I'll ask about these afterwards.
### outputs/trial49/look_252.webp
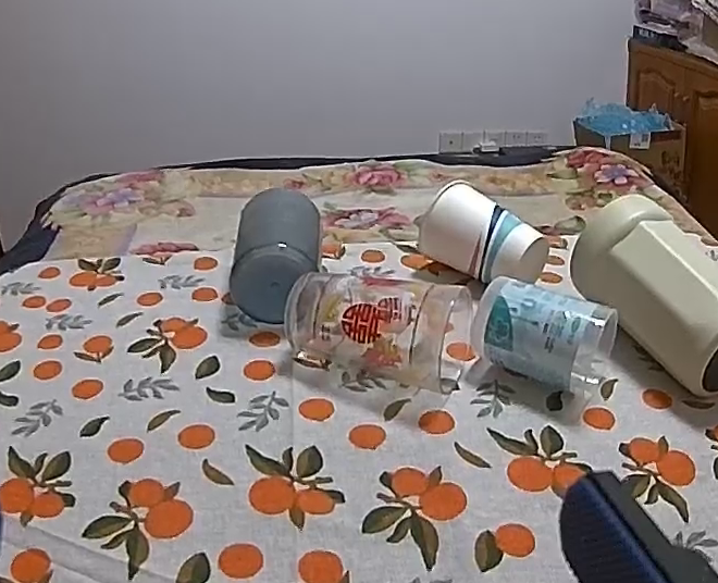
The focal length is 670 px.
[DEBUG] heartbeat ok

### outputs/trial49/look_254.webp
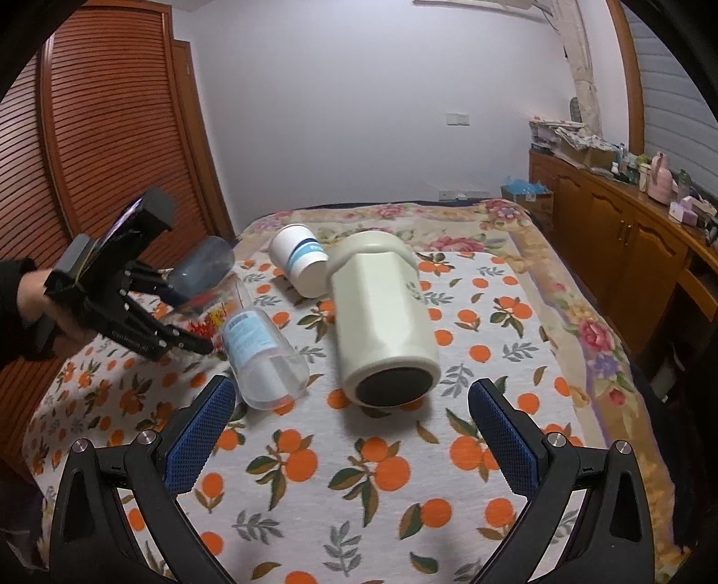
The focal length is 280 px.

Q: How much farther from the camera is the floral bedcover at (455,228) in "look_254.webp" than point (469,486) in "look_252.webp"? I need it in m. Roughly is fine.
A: 0.75 m
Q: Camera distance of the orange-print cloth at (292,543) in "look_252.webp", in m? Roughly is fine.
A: 0.30 m
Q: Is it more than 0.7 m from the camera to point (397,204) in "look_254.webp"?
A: Yes
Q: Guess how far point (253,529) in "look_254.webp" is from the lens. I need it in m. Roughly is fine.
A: 0.13 m
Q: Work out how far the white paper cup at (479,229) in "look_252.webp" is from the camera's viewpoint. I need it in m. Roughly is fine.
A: 0.51 m
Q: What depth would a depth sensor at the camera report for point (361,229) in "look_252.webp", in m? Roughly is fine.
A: 1.30 m
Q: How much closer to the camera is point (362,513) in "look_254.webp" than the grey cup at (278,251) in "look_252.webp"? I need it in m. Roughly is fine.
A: 0.32 m
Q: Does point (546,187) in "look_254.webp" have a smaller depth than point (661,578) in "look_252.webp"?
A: No
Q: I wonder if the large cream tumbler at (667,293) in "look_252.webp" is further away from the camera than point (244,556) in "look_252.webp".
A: Yes
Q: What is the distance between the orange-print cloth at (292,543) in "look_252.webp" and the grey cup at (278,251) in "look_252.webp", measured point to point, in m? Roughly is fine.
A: 0.21 m
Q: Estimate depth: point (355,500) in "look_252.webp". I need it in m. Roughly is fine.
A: 0.33 m
